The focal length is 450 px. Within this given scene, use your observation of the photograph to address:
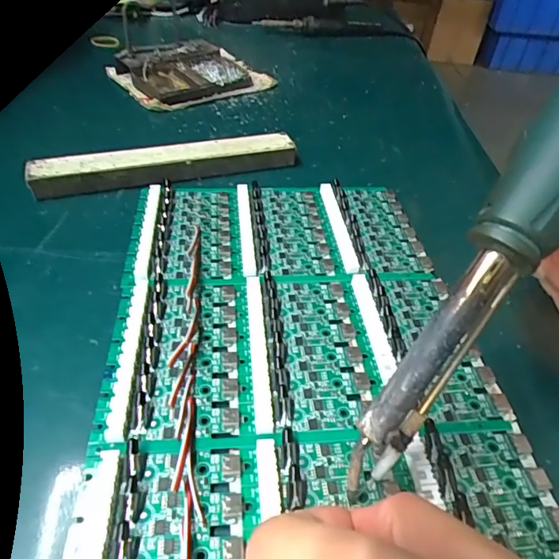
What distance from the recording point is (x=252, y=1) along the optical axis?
66.8cm

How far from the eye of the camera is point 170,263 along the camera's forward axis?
0.279 metres

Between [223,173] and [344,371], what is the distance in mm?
204

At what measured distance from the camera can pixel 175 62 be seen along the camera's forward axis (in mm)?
496

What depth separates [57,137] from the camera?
44.7 centimetres

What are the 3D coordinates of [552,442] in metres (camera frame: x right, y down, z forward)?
(0.125, 0.075, 0.209)

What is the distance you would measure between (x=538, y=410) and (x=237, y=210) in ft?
0.725

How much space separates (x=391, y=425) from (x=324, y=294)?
0.113m

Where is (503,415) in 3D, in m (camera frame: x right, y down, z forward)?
(0.106, 0.064, 0.214)

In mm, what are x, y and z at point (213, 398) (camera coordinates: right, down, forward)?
(-31, 56, 213)

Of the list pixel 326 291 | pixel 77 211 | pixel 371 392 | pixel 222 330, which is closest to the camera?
pixel 371 392

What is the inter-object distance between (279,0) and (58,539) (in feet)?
2.342

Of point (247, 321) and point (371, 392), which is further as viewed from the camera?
point (247, 321)

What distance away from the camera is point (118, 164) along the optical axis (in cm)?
33.4

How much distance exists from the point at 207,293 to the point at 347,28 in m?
0.565

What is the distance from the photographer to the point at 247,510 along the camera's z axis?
17.9cm

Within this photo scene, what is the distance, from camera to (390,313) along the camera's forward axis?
0.848 feet

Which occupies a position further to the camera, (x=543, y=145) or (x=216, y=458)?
(x=216, y=458)

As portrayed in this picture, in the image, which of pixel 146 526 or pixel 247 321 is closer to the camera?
pixel 146 526

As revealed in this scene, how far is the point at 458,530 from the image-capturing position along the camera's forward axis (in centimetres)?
13.4

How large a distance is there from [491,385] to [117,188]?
11.03 inches

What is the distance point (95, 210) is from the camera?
12.67 inches

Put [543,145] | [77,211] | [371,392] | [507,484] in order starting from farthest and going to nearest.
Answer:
[77,211]
[371,392]
[507,484]
[543,145]
